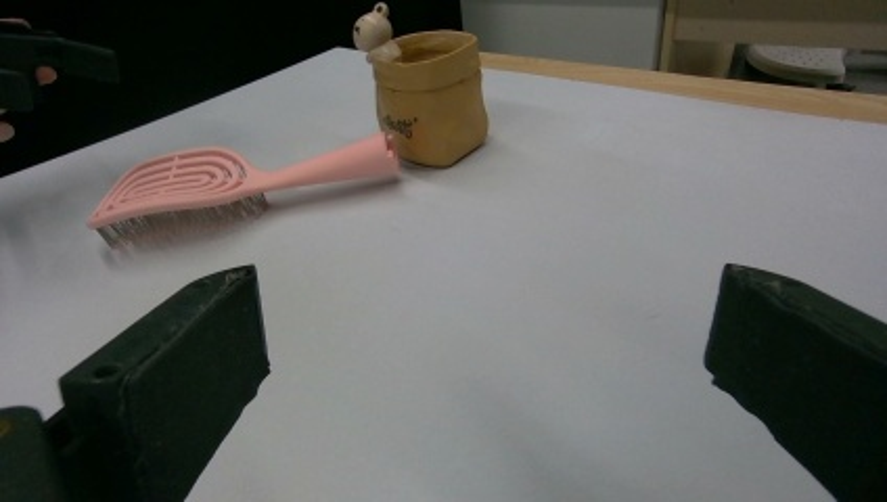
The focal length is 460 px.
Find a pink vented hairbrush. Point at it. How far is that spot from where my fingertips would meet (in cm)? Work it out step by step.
Where the fingertips would meet: at (478, 277), depth ≈ 11.2 cm
Pink vented hairbrush: at (193, 191), depth ≈ 30.5 cm
Forward = object depth - fingertip depth = 30.5 - 11.2 = 19.3 cm
Right of the fingertips ≈ -17.7 cm
Down from the fingertips ≈ -4.6 cm
Total distance = sqrt(forward^2 + right^2 + down^2) = sqrt(19.3^2 + (-17.7)^2 + (-4.6)^2) = 26.6 cm
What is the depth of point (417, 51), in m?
0.342
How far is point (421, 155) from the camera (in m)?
0.327
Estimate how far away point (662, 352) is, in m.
0.182
